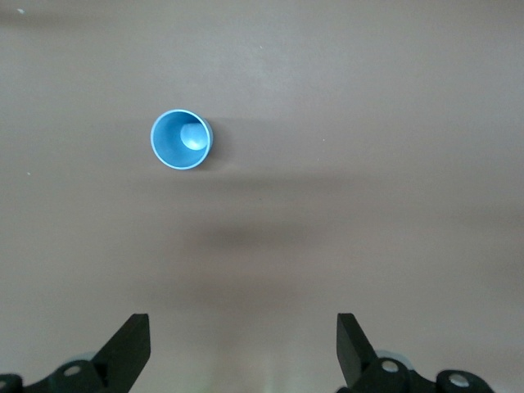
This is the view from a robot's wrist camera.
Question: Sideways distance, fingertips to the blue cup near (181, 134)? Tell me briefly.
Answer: For the blue cup near (181, 134): 126 millimetres left.

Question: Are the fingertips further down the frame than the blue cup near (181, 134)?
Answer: Yes.

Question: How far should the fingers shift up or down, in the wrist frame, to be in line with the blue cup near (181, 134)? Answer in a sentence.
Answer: Jog 137 millimetres up.

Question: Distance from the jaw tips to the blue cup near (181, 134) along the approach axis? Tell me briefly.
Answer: Roughly 366 millimetres.

